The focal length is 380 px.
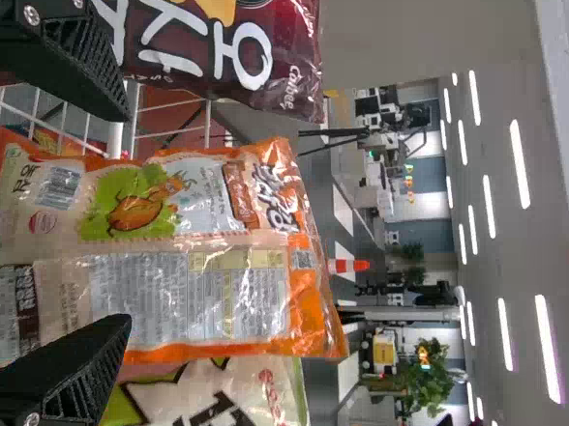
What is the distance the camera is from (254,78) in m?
0.283

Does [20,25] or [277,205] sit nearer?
[20,25]

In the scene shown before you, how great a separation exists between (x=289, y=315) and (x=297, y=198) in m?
0.082

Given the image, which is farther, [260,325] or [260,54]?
[260,54]

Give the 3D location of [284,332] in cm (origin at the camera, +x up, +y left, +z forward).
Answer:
(-7.3, 0.0, 22.9)

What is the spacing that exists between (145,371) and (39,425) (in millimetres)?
161

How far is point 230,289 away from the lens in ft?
0.728

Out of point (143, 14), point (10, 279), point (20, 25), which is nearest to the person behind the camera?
point (20, 25)

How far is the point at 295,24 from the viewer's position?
0.998 feet

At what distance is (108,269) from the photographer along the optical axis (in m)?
0.207

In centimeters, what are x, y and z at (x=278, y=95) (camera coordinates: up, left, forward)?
(9.2, 0.5, 29.7)

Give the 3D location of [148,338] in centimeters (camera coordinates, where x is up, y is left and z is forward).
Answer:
(-7.2, 7.7, 21.6)

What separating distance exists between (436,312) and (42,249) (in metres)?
3.538

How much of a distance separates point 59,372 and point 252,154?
0.191m

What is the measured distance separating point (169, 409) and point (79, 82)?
0.186 m

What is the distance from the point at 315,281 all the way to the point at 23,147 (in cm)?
20.0

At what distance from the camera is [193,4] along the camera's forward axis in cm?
26.0

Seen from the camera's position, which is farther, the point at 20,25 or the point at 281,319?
the point at 281,319

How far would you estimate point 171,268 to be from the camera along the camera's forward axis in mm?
216

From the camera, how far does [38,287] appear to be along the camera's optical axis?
196mm

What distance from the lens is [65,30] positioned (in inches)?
4.50

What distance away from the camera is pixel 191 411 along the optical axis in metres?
0.225

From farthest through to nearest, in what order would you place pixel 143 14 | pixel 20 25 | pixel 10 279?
1. pixel 143 14
2. pixel 10 279
3. pixel 20 25
